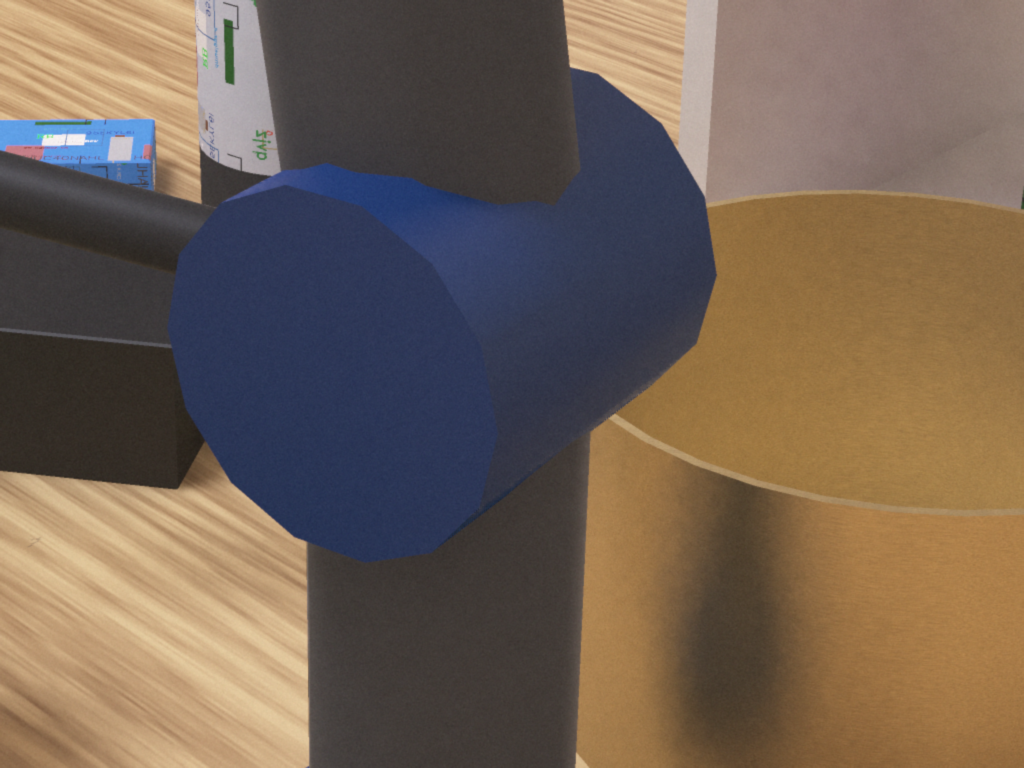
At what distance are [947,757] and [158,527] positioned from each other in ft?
0.949

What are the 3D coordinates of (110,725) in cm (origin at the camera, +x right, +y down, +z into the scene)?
(-11.5, 9.8, 74.6)

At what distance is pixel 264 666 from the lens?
30.51 inches

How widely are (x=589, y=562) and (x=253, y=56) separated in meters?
0.345

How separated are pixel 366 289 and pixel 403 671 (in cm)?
10.1

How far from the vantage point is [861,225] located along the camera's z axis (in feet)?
2.672

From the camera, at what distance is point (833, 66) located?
1016mm

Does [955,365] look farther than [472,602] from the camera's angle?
Yes

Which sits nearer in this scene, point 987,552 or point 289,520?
point 289,520

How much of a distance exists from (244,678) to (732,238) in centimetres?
20.1

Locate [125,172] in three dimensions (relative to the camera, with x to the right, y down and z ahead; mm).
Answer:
(-157, -86, 1058)

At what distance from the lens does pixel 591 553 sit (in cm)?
70.2

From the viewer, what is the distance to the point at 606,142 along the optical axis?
56.3cm

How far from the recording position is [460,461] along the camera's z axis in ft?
1.721

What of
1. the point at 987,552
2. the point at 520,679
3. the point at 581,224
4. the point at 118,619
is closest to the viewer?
the point at 581,224

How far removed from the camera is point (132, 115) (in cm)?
115.8

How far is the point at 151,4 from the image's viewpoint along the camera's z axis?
1288 mm

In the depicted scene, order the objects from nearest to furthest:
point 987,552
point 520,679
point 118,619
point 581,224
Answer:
point 581,224 < point 520,679 < point 987,552 < point 118,619

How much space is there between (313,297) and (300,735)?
0.246m

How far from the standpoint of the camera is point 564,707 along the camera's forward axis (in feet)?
1.977

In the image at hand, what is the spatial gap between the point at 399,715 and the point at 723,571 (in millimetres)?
115

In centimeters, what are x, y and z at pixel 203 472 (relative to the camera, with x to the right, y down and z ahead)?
(-10.4, 3.0, 87.7)

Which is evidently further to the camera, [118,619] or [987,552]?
[118,619]
